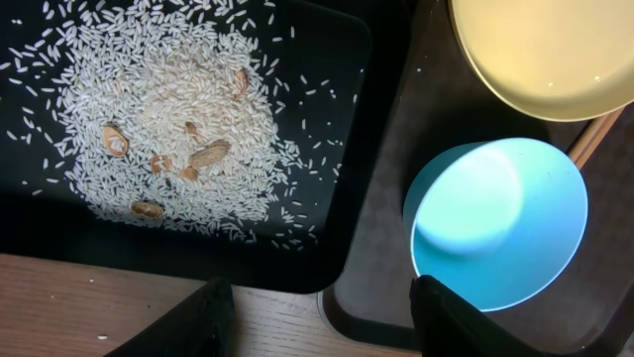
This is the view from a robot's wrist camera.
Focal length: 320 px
The end effector reaches the black tray at (x=353, y=31) with its fingertips after moving 2.2 centimetres right, 6.7 centimetres up and 15.3 centimetres forward.
Centering the claw on the yellow plate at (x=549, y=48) means moving it 16.0 centimetres right and 5.7 centimetres up.
Horizontally, the light blue bowl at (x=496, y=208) is offset from the gripper to the right.
